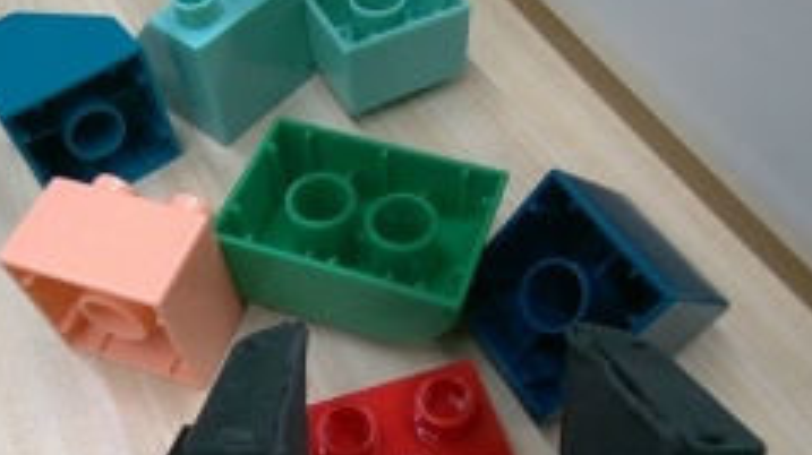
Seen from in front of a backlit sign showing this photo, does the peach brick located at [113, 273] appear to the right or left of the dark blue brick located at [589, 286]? left
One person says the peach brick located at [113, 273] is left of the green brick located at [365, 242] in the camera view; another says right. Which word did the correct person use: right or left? left
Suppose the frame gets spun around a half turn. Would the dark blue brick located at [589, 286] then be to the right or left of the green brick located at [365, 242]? left
